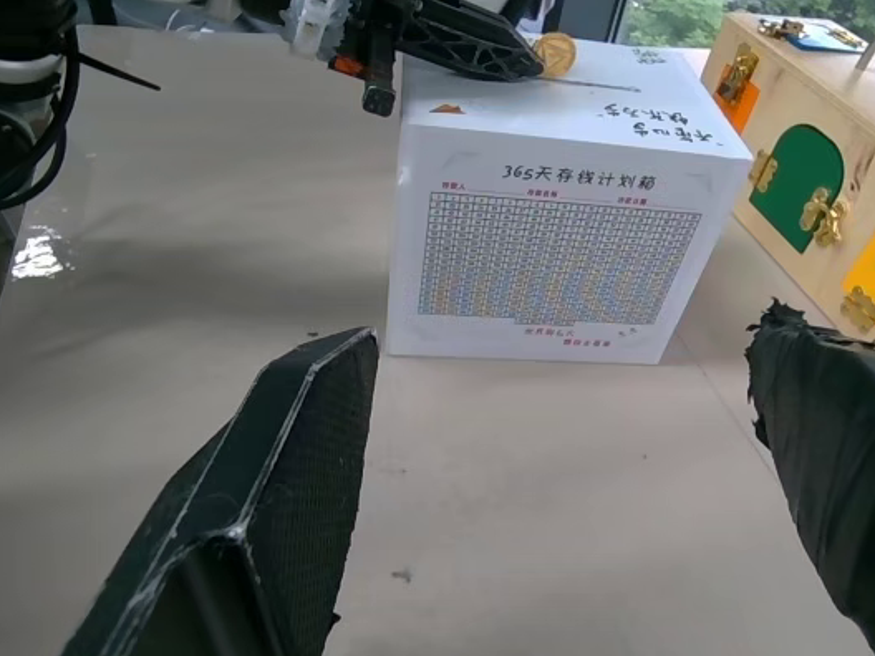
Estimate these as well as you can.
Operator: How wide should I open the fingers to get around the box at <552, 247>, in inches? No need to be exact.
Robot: Around 6 inches across.
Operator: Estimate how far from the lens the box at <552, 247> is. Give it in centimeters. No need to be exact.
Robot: 32 centimeters from the camera.
